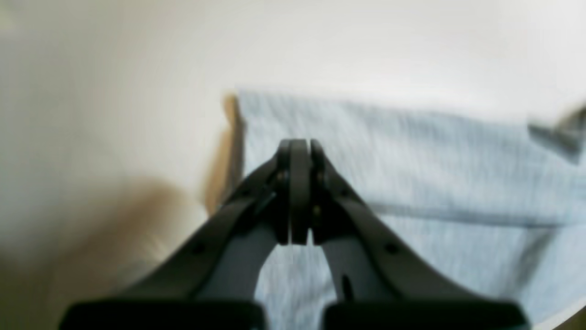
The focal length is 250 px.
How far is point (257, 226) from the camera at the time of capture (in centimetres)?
8.4

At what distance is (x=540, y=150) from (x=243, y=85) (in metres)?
0.285

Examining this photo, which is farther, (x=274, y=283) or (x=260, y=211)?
(x=274, y=283)

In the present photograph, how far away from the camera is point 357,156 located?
222mm

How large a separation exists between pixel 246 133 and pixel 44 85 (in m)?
0.160

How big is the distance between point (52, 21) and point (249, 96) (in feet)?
0.535

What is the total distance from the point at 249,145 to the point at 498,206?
0.240 meters

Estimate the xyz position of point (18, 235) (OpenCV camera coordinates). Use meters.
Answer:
(-0.214, 0.052, 0.186)

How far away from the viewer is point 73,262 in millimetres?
192

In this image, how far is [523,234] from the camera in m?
0.238

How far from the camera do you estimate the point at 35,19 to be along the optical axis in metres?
0.190

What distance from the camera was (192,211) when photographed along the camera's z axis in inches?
8.03

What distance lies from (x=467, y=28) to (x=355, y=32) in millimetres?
106

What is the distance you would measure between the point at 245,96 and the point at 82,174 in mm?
143

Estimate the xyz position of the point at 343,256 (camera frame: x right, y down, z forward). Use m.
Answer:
(0.015, 0.029, 0.082)

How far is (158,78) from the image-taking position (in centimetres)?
20.2

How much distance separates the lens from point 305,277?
21.5 centimetres

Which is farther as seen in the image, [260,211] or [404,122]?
[404,122]

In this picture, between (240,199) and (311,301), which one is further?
(311,301)

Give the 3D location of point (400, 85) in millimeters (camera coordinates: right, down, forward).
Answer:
(92, -73, 221)

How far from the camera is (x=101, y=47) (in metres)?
0.196
